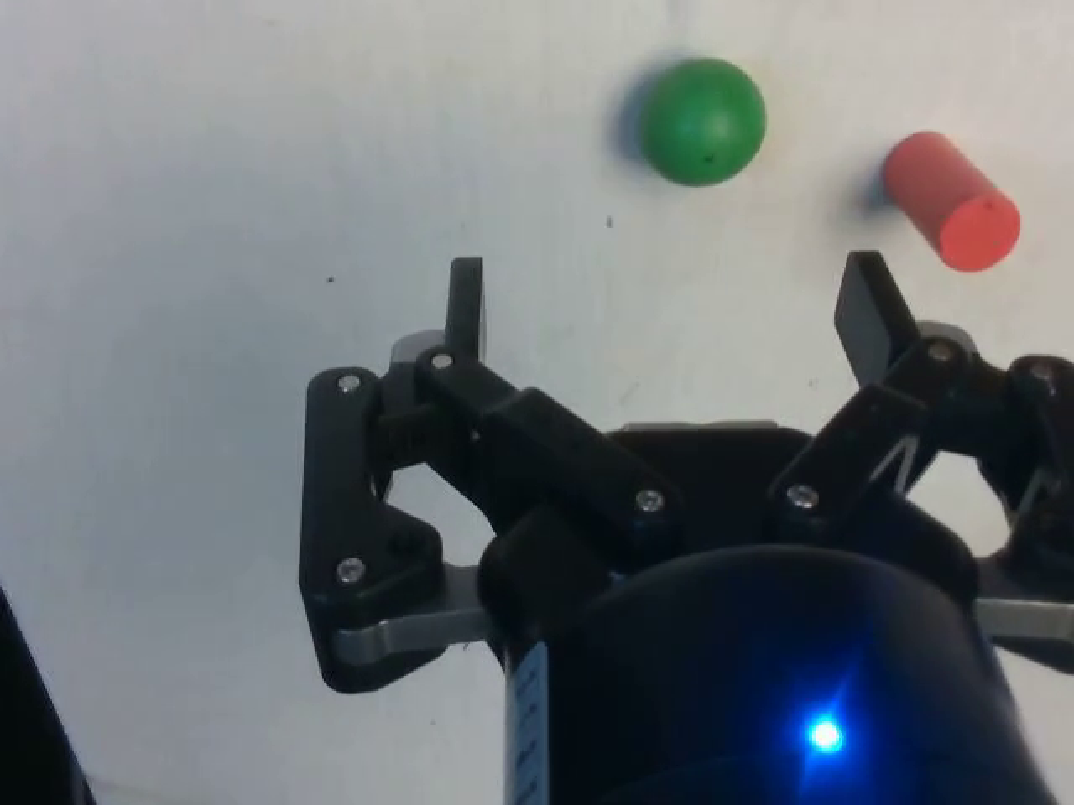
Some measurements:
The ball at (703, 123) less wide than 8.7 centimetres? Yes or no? Yes.
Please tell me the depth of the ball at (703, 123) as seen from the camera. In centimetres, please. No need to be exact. 34 centimetres.
